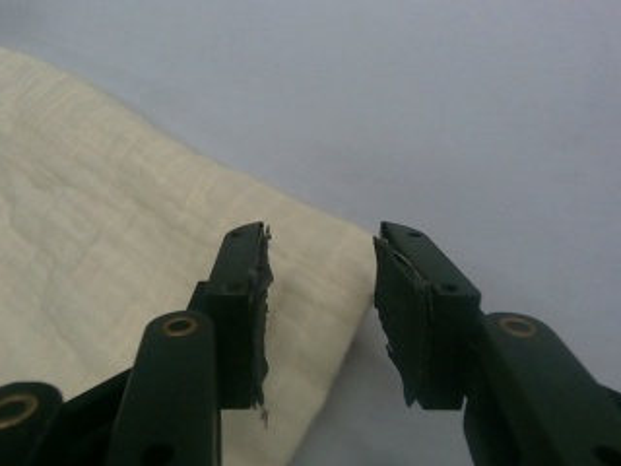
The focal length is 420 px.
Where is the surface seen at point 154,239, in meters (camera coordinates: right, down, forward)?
(-0.057, 0.002, 0.150)

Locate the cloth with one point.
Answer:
(53, 195)

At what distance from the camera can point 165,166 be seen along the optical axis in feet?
0.55

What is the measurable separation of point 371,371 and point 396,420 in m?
0.01

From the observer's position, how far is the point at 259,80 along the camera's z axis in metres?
0.20

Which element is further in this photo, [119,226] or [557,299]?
[119,226]

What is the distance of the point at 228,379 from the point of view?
0.255 feet

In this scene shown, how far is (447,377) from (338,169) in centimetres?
9.9

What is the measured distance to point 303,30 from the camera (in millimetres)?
216

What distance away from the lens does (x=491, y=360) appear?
0.223 ft

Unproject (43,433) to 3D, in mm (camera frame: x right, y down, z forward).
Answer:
(-34, 26, 52)

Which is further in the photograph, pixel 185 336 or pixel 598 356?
pixel 598 356

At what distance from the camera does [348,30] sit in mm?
212

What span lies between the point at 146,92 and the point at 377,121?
0.11 m

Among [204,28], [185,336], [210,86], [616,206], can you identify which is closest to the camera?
[185,336]

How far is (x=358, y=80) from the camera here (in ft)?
0.62

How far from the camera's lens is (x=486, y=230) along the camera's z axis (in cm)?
14.4
